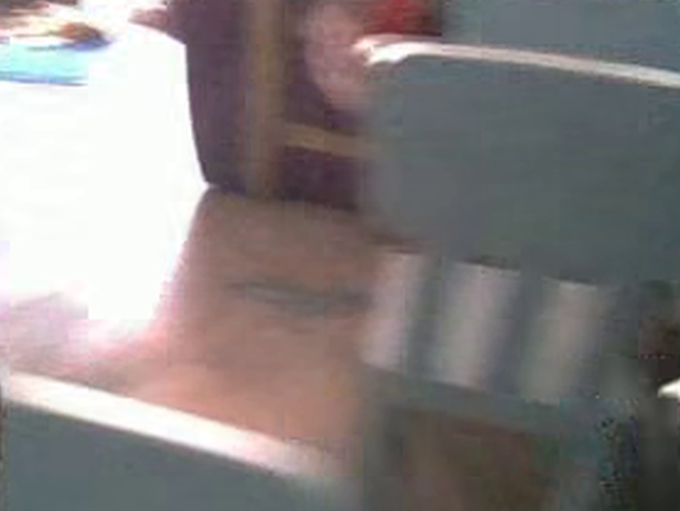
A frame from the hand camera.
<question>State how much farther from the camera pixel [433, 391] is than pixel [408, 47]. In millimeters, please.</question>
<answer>Pixel [433, 391] sits 174 mm further back.</answer>
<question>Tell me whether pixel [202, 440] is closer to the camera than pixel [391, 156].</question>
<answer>Yes</answer>
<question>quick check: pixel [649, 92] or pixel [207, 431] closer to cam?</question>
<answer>Pixel [207, 431], I think.</answer>
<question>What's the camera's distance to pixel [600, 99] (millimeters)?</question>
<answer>Approximately 890 mm.</answer>
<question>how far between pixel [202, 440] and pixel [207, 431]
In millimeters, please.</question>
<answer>Best guess: 11 mm.</answer>
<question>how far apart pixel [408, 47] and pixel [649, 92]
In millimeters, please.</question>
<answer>It's about 207 mm.</answer>
